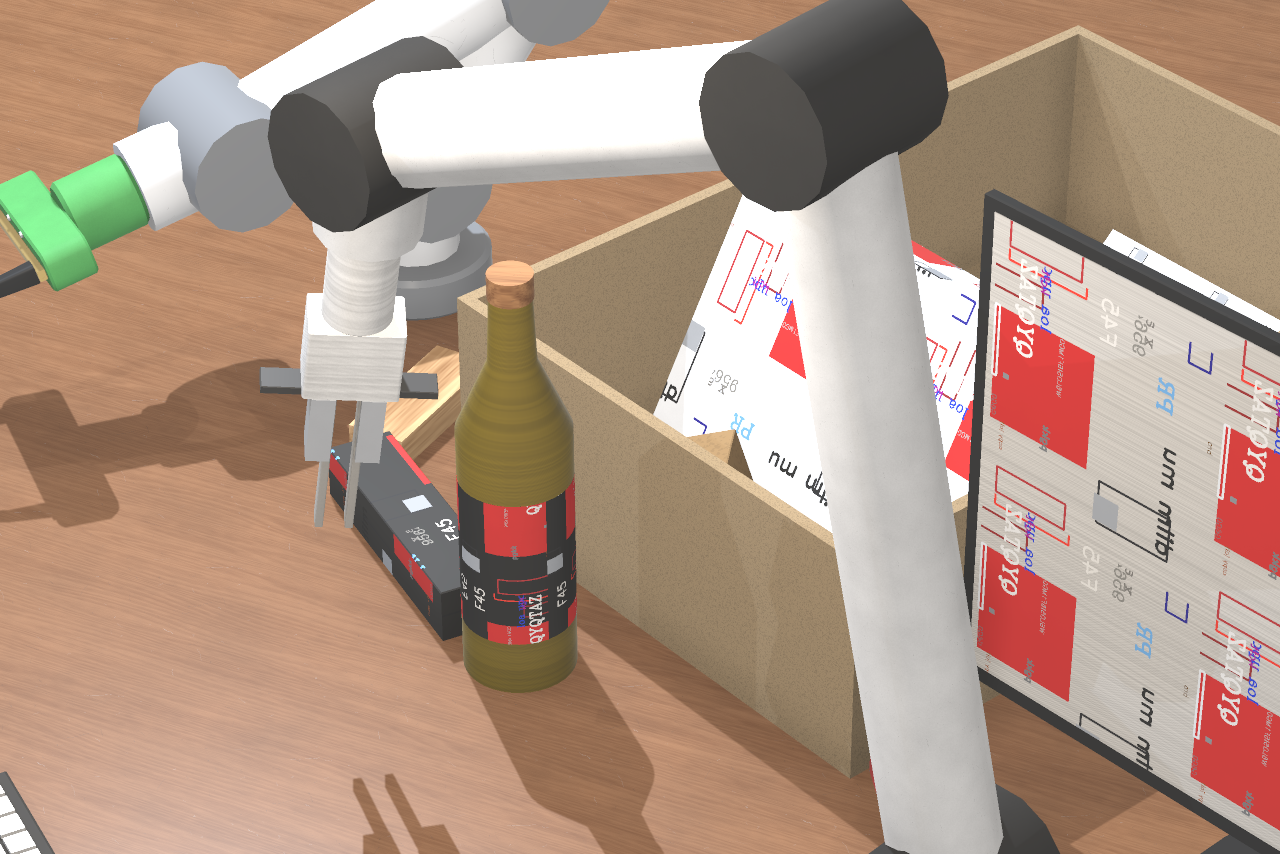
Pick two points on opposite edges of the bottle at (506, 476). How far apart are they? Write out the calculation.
True span: about 7.5 cm
Endpoints: (456, 478), (574, 475)
Span in pixels = sqrt((574 - 456)^2 + (478 - 475)^2) = 118 px
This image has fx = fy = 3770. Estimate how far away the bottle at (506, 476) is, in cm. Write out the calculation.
Depth = focal length * true span / span in pixels = 3770 * 7.5 / 118 = 239.6 cm
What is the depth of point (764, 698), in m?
2.446
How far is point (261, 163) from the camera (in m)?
2.674
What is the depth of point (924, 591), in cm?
199.4
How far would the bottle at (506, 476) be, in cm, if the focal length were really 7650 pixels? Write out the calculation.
Depth = focal length * true span / span in pixels = 7650 * 7.5 / 118 = 486.2 cm
